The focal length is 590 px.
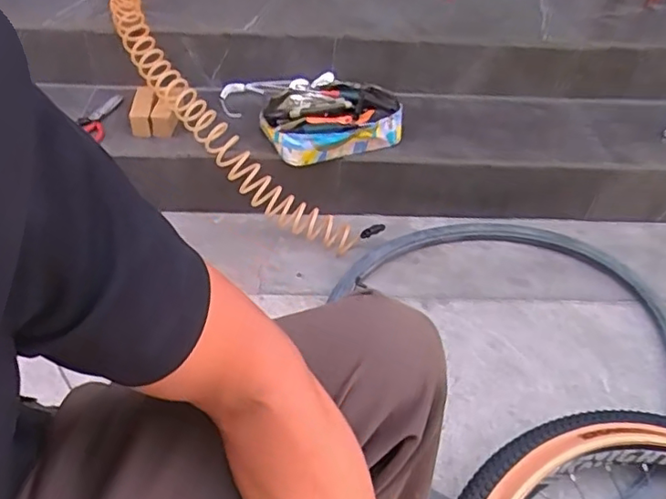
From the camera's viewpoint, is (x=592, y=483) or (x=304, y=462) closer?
(x=304, y=462)

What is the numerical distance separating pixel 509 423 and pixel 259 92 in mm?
948

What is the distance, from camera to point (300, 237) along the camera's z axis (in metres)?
1.29

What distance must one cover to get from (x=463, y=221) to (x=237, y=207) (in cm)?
51.7

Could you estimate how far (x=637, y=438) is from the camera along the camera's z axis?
87.1 cm

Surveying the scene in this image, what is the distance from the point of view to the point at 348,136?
1289 mm

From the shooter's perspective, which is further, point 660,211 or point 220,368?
point 660,211

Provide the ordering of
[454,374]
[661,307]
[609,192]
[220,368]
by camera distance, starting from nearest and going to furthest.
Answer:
[220,368], [454,374], [661,307], [609,192]

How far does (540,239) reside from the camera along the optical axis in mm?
1334

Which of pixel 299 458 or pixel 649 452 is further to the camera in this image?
pixel 649 452

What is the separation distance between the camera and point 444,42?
1.44 meters

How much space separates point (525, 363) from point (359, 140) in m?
0.57

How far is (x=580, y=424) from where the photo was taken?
86.4 centimetres

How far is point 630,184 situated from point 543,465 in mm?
753

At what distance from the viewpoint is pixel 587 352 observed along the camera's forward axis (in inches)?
43.50

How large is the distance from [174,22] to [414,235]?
0.79m

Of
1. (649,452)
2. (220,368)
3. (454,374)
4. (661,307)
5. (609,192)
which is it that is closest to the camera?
(220,368)

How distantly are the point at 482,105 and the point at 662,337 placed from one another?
2.268 ft

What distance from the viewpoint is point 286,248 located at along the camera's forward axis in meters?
1.29

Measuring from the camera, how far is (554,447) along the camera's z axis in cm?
81.7

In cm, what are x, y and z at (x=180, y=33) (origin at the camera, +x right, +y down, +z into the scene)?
(-37.3, -52.6, 142.9)

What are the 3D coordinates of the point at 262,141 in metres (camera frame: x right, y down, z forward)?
(-0.163, -0.246, 1.348)

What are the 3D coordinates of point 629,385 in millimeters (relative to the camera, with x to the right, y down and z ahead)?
(510, 236, 1060)
